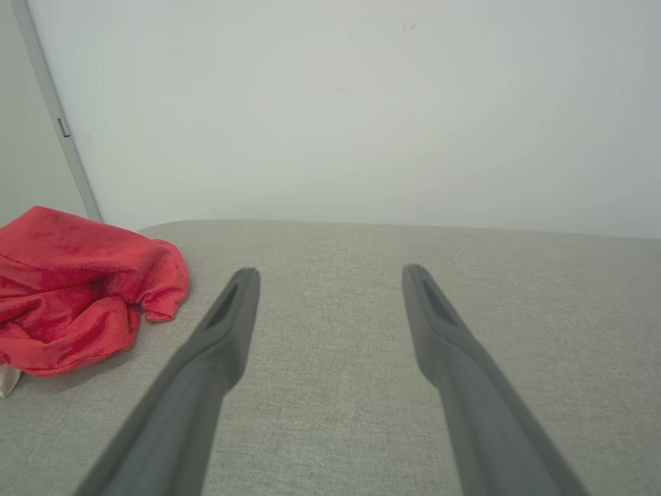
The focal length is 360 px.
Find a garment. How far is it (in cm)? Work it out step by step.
Position in the image: (65, 291)
Edge pixels: (30, 208), (89, 364)
Span in the image = √((89 - 30)² + (364 - 208)²) = 167 px
True span ≈ 12.4 cm
Distance = focal length · true span / span in the image = 360 · 12.4 / 167 = 26.7 cm
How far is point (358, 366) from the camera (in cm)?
26.0
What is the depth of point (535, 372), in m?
0.252
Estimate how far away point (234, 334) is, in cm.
8.1
